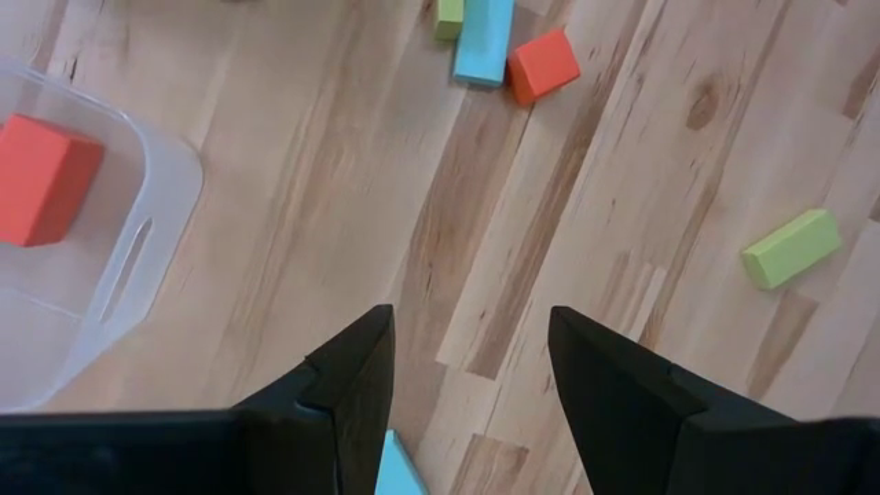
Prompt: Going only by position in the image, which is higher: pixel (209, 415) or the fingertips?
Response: The fingertips are higher in the image.

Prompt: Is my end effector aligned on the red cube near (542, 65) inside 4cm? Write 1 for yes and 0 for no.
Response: 0

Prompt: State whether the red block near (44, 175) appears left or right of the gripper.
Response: Hmm, left.

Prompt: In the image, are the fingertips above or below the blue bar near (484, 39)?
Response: In the image, the fingertips are below the blue bar near (484, 39).

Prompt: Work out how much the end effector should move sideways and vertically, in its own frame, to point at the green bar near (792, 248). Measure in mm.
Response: It's 231mm right and 46mm down.

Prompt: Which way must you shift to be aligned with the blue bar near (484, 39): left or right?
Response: right

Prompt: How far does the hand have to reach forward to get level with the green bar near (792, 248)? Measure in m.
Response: Approx. 0.191m.

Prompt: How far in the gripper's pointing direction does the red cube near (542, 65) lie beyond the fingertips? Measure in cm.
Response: Roughly 17.6cm.

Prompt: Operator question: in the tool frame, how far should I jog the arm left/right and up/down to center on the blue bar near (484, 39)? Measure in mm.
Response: The gripper should go 14mm right and 84mm up.

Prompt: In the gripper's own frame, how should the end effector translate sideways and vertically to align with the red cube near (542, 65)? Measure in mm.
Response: You'd move 46mm right and 69mm up.

